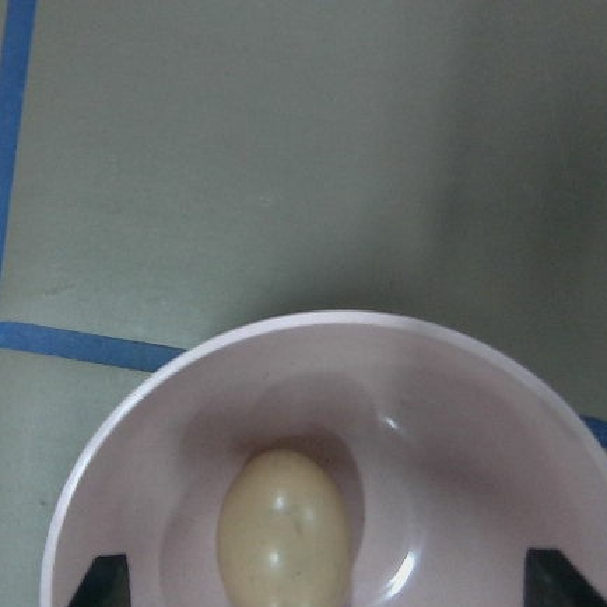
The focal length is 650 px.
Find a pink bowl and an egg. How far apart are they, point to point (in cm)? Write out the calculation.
Pink bowl: pixel (462, 465), depth ≈ 20.5 cm
Egg: pixel (283, 534), depth ≈ 19.0 cm
Difference across the image ≈ 6.0 cm
Depth difference = 20.5 - 19.0 = 1.5 cm
Total distance = √(difference across the image² + depth difference²) = √(6.0² + 1.5²) = 6.2 cm
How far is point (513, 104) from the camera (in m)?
0.218
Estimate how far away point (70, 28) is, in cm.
22.0
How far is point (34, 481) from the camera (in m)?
0.231
